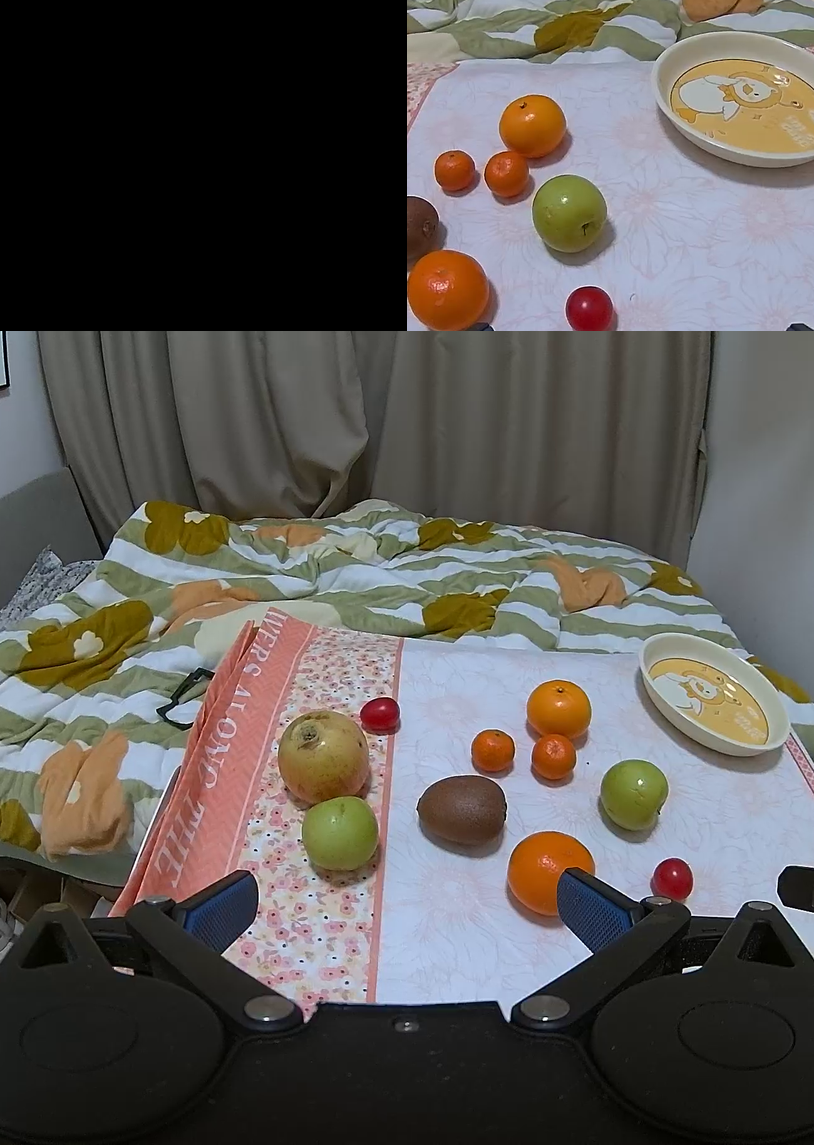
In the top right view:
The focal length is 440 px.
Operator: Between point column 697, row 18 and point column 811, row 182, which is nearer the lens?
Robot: point column 811, row 182
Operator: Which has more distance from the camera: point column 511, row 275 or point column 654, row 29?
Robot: point column 654, row 29
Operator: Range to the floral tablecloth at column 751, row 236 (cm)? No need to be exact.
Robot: 33
